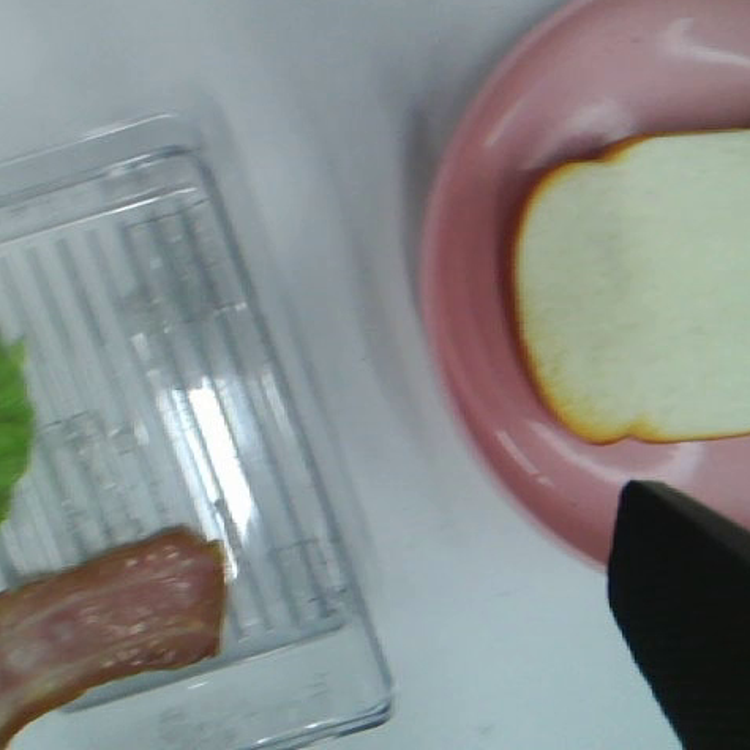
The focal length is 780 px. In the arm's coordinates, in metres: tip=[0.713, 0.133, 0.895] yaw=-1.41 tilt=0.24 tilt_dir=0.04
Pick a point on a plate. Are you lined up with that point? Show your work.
Plate: at (622, 63)
Spot straight below the gripper: (276, 369)
Gap right in the image ≈ 0.114 m
Gap up in the image ≈ 0.106 m
Image right, in the arm's axes = (cos(yaw), sin(yaw)) = (cos(-1.41), sin(-1.41)) = (0.160, -0.987)
Image up, in the arm's axes = (-sin(yaw), cos(yaw)) = (0.987, 0.160)
Move = gap right × image right + gap up × image up = 0.114 × (0.160, -0.987) + 0.106 × (0.987, 0.160) = (0.123, -0.096) m
Target = tip + move = (0.713, 0.133) + (0.123, -0.096) = (0.836, 0.037) m
Length of the move = √(0.123² + (-0.096)²) = 0.156 m
Lined up (within 0.02 m)? 0.156 ≥ 0.02, so no
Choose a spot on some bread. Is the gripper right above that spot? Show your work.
Bread: at (660, 253)
Spot straight below the gripper: (276, 369)
Gap right in the image ≈ 0.121 m
Gap up in the image ≈ 0.043 m
Image right, in the arm's axes = (cos(yaw), sin(yaw)) = (cos(-1.41), sin(-1.41)) = (0.160, -0.987)
Image up, in the arm's axes = (-sin(yaw), cos(yaw)) = (0.987, 0.160)
Move = gap right × image right + gap up × image up = 0.121 × (0.160, -0.987) + 0.043 × (0.987, 0.160) = (0.062, -0.113) m
Target = tip + move = (0.713, 0.133) + (0.062, -0.113) = (0.775, 0.020) m
Length of the move = √(0.062² + (-0.113)²) = 0.129 m
Lined up (within 0.02 m)? 0.129 ≥ 0.02, so no
